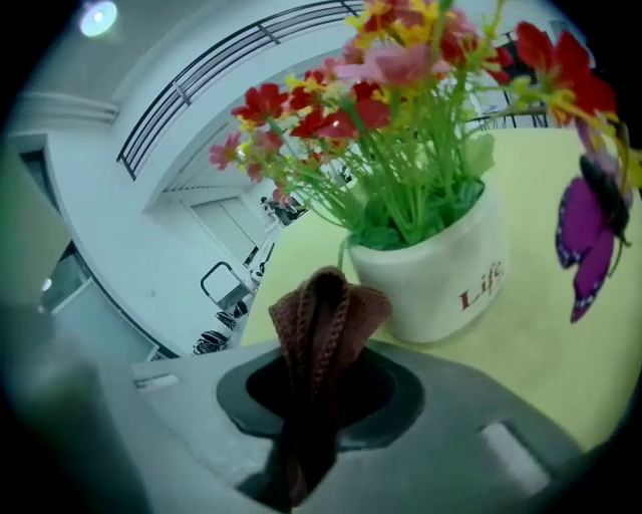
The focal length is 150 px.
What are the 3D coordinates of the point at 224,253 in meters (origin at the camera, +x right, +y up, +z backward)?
(-2.300, 0.125, -3.169)

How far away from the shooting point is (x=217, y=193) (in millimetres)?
4021

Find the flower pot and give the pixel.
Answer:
[441,282]

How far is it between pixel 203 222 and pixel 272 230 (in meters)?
2.06

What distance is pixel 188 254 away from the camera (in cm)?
221.1

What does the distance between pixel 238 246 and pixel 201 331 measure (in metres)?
2.89

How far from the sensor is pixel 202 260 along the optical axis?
97.03 inches

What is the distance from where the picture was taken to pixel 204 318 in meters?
1.91

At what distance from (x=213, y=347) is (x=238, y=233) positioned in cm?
383.8

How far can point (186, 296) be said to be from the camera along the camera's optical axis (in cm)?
181.1

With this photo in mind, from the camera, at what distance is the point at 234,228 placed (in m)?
4.40

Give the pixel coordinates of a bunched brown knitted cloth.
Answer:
(323, 315)

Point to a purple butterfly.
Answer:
(586,236)

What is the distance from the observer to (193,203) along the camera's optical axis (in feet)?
9.44

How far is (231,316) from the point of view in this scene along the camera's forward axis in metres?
1.73

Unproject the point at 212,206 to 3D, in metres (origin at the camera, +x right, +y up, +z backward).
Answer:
(-3.314, 1.571, -3.815)
